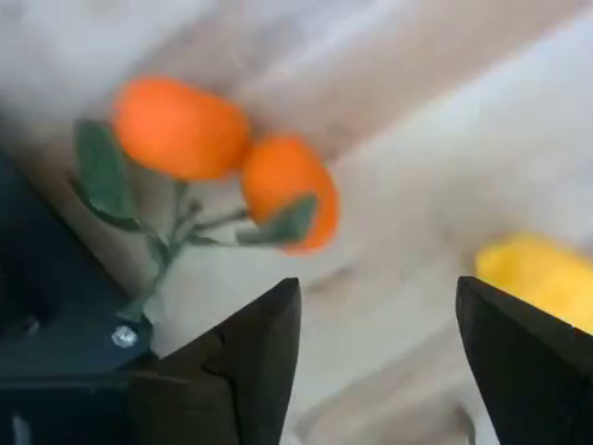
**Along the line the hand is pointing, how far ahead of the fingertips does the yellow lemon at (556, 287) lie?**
36 mm

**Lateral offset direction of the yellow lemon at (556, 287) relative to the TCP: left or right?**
right

